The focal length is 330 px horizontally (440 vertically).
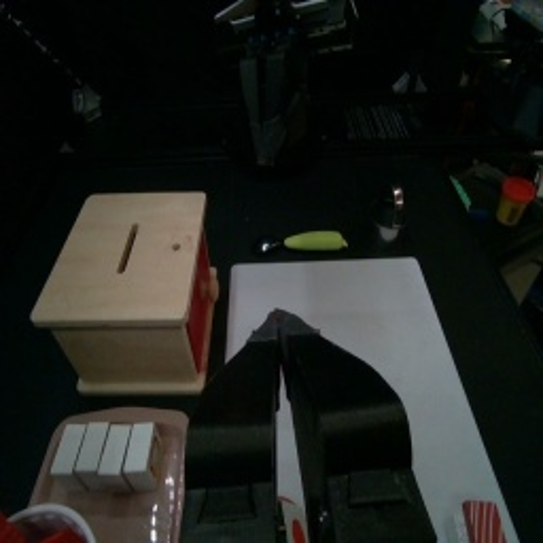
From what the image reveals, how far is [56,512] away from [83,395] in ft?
0.61

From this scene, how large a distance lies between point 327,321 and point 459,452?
17.9cm

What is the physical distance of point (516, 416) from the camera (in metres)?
0.36

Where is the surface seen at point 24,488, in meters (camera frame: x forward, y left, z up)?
(0.334, 0.252, -0.164)

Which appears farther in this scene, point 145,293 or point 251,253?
point 251,253

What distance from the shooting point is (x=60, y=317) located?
30.6cm

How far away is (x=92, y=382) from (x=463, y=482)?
16.01 inches

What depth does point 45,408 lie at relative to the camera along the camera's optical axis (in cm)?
37.9

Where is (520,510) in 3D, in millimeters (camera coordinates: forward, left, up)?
(315, -237, -169)

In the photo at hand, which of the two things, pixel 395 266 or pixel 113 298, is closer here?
pixel 113 298

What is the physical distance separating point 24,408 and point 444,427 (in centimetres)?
47.3

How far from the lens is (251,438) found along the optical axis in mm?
71

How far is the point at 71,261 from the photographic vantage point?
1.130 feet

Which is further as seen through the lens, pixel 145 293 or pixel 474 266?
pixel 474 266

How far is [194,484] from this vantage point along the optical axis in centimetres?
6.9

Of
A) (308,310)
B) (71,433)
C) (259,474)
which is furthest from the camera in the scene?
(308,310)

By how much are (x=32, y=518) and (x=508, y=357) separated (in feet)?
1.58

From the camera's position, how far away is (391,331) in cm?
42.4

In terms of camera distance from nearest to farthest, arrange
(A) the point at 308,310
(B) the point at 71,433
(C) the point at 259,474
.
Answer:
(C) the point at 259,474, (B) the point at 71,433, (A) the point at 308,310

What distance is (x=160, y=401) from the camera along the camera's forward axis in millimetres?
377

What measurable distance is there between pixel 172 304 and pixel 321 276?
9.08 inches

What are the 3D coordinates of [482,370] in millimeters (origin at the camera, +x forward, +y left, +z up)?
(393, -250, -86)

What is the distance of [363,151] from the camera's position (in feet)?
2.10
